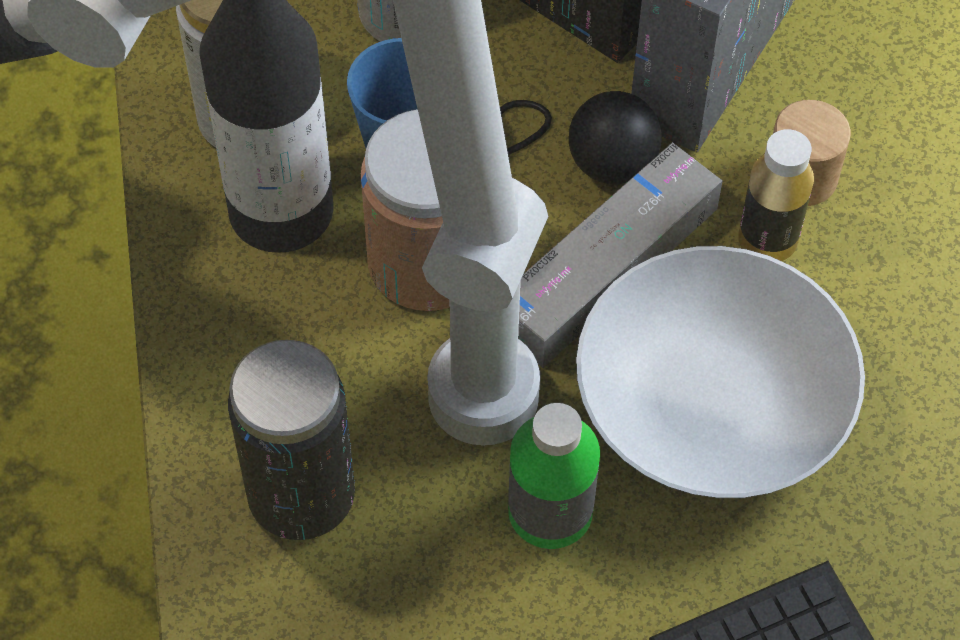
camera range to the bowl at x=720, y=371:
4.7 ft
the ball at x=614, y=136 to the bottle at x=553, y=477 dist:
0.9 ft
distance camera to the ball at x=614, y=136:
4.8 ft
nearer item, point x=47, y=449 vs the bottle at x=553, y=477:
the bottle at x=553, y=477
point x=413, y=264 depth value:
4.6 ft
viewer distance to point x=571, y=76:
5.1 ft
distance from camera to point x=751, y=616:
4.3 ft
